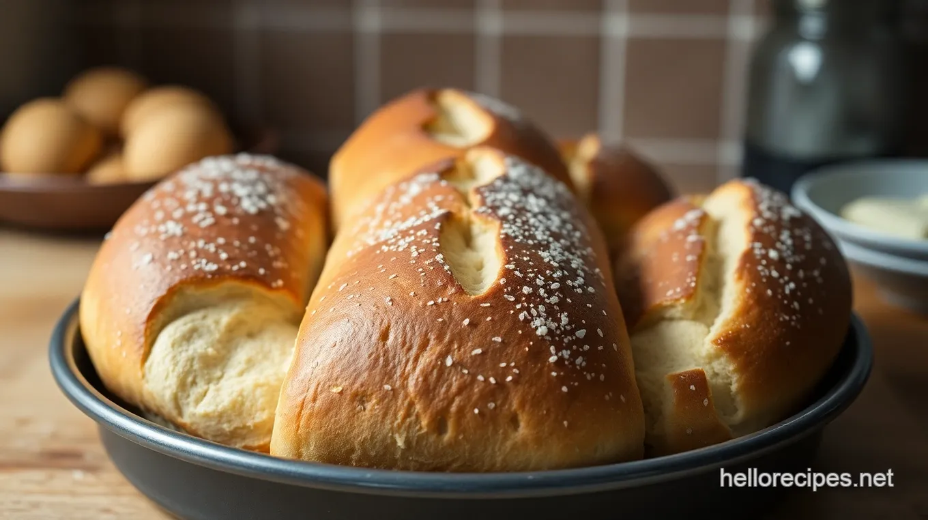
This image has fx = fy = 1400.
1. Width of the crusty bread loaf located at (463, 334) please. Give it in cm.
10.6 cm
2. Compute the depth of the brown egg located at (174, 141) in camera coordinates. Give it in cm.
73.8 cm
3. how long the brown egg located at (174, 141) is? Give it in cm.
5.8 cm
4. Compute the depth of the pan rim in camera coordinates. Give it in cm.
39.3 cm
